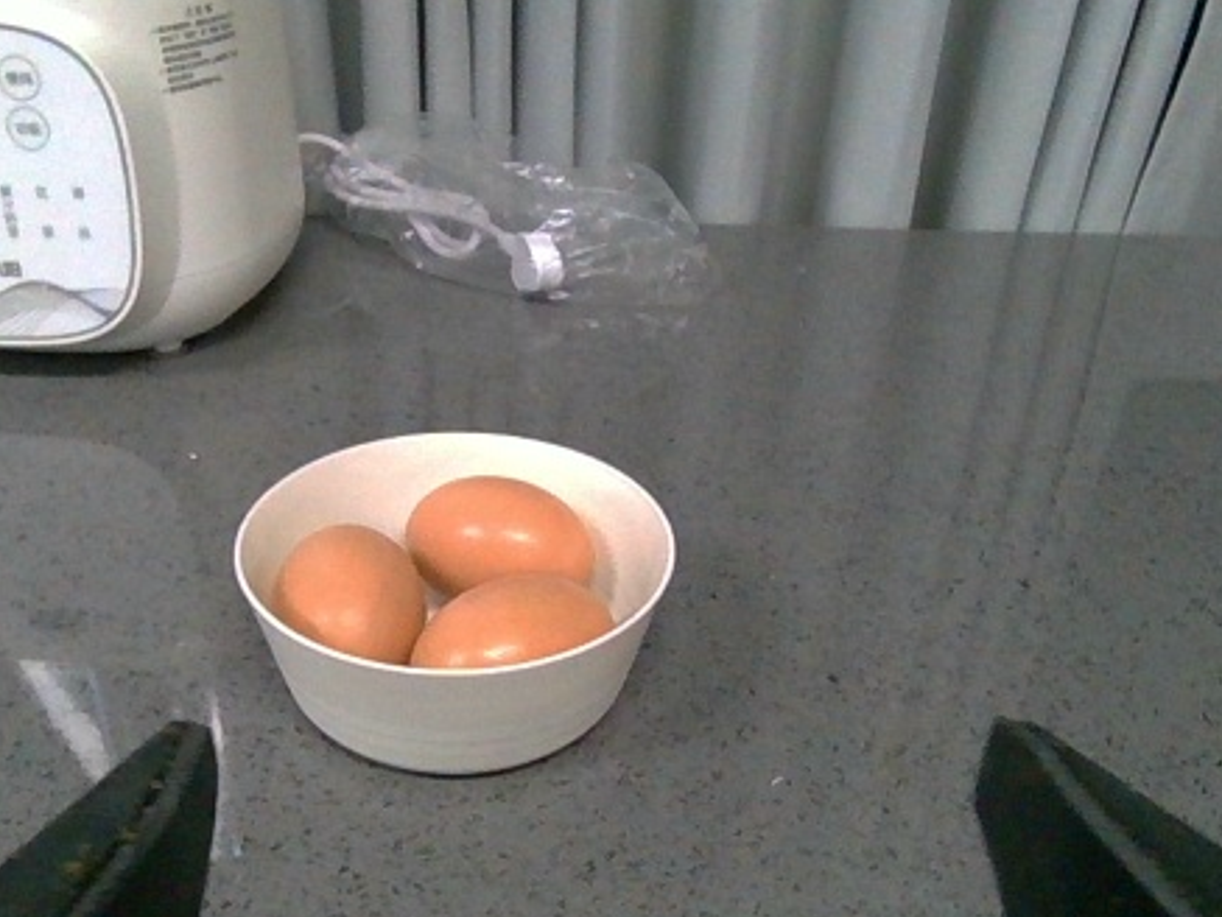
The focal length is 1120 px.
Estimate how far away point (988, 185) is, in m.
0.70
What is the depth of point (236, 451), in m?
0.45
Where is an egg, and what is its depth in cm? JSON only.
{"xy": [524, 616], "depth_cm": 27.6}
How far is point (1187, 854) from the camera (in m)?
0.08
